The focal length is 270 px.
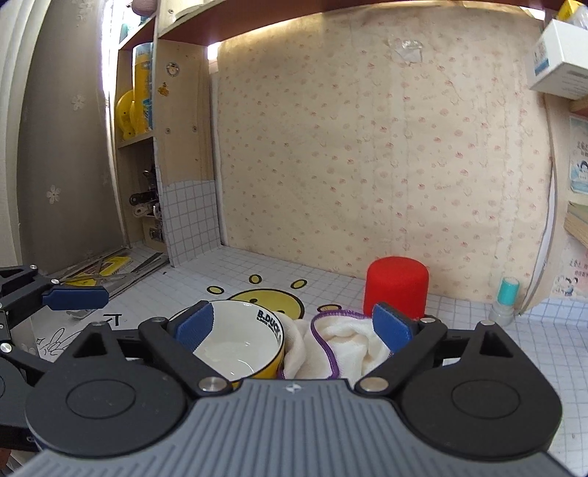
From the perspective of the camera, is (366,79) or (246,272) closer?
(366,79)

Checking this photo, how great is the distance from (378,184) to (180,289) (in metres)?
0.352

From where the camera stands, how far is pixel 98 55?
0.384m

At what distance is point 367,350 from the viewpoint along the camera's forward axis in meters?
0.229

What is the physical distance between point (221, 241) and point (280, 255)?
0.530 feet

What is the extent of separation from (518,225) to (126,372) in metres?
0.418

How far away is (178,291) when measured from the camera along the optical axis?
41.8 centimetres

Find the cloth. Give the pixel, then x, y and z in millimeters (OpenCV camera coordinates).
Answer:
[349,341], at (52, 98, 246)

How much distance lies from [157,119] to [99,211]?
0.286 meters

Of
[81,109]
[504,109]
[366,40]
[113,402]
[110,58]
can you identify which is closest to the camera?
[113,402]

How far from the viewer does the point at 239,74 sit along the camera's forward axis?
17.57 inches

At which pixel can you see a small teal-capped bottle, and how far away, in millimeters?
[505,301], 281 millimeters

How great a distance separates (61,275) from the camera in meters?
0.426

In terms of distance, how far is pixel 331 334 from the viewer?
0.260 metres

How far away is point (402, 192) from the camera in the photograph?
1.207 feet

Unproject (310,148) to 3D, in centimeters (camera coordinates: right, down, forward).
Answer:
(2.3, -14.5, 41.9)

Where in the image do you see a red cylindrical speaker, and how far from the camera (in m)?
(397, 290), 0.281 m

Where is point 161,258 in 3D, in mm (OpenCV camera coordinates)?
(-272, 39, 511)

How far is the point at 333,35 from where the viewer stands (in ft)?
1.093

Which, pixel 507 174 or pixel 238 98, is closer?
pixel 507 174
